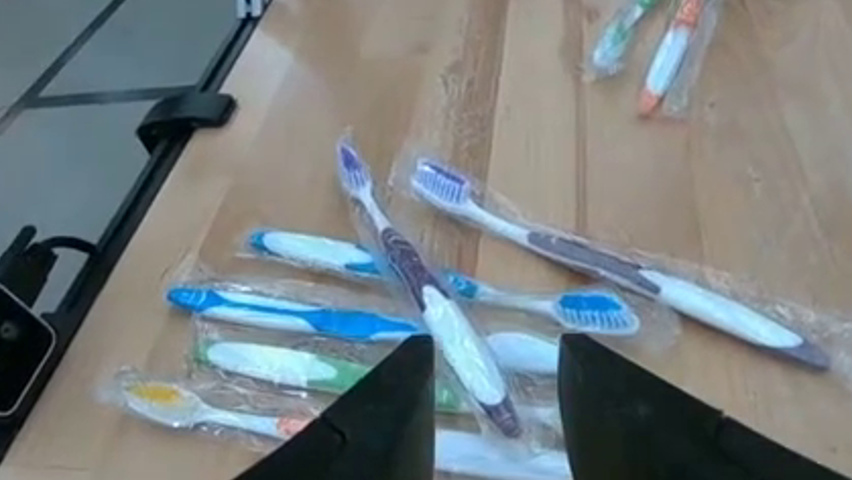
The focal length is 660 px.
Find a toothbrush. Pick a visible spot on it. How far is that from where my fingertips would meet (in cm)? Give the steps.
Where the fingertips would meet: pixel (493, 357), depth ≈ 10.9 cm
Toothbrush: pixel (442, 186), depth ≈ 30.6 cm
Ahead = object depth - fingertip depth = 30.6 - 10.9 = 19.7 cm
Right of the fingertips ≈ -0.5 cm
Down from the fingertips ≈ -4.6 cm
Distance = √(ahead² + right² + down²) = √(19.7² + (-0.5)² + (-4.6)²) = 20.2 cm
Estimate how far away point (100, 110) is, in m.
2.058
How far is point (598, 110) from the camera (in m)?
0.339
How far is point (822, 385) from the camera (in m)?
0.221
